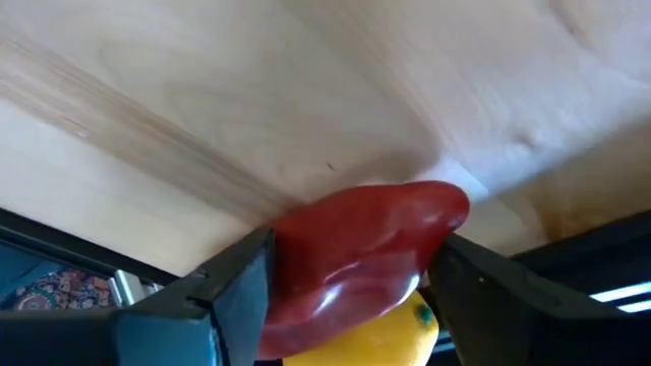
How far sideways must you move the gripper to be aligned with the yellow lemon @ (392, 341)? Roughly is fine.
right by 1 cm

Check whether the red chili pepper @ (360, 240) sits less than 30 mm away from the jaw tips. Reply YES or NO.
YES

